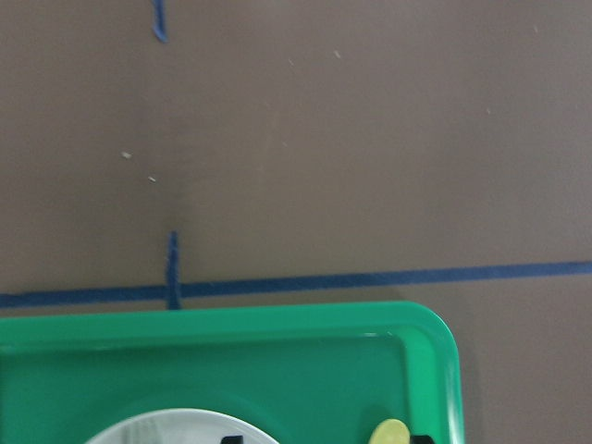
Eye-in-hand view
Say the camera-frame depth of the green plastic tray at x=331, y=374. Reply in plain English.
It's 27.7 cm away.
